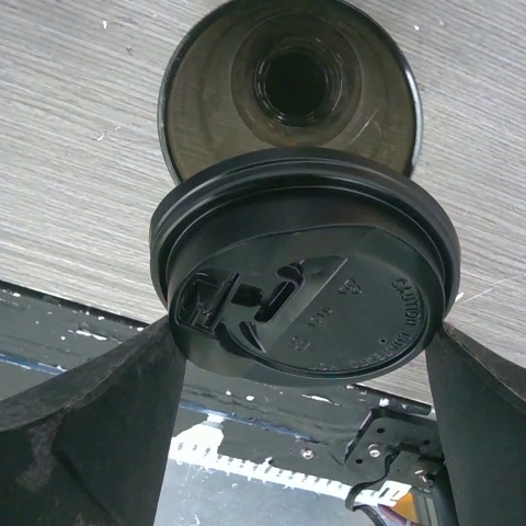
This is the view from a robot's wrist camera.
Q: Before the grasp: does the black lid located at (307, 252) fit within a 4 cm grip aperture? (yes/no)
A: no
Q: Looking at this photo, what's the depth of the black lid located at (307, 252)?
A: Roughly 11.1 cm.
